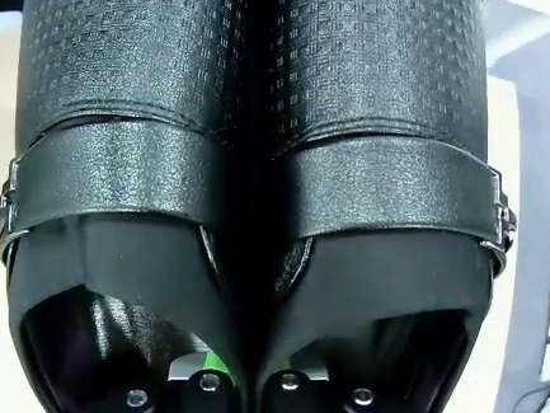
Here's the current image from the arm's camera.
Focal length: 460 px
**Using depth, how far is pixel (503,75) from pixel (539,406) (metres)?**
Roughly 1.058 m

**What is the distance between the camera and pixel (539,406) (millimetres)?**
Roughly 1253 mm

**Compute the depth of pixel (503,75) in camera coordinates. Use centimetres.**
Roughly 123.1 cm

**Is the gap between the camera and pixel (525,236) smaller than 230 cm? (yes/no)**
Yes

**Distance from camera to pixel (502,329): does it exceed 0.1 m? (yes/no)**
Yes

